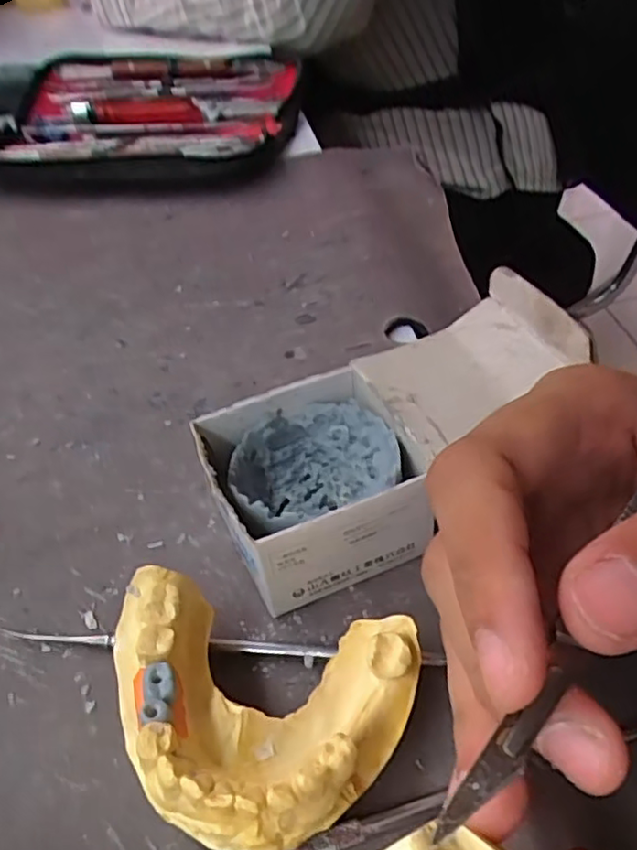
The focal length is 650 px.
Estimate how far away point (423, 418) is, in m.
0.17
